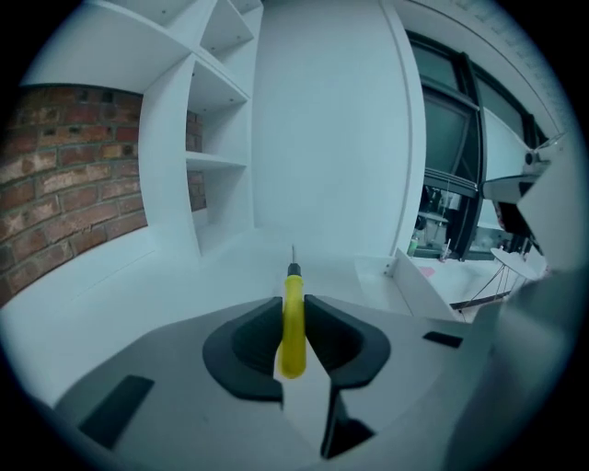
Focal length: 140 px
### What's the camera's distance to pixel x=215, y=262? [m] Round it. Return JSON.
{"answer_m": 0.30}

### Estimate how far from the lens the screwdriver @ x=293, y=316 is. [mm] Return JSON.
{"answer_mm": 98}

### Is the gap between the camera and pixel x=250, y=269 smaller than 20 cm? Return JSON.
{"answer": false}

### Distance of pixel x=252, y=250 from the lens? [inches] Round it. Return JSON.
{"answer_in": 15}

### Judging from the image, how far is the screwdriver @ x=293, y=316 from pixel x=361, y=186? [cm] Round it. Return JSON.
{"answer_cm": 74}

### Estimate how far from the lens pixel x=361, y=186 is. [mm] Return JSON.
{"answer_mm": 672}

